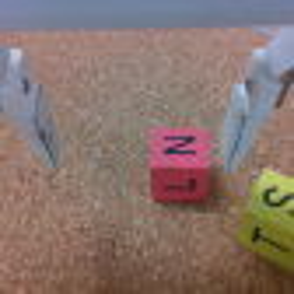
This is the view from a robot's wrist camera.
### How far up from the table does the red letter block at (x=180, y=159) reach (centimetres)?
3.5cm

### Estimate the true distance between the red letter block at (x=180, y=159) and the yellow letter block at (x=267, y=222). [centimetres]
6.0cm

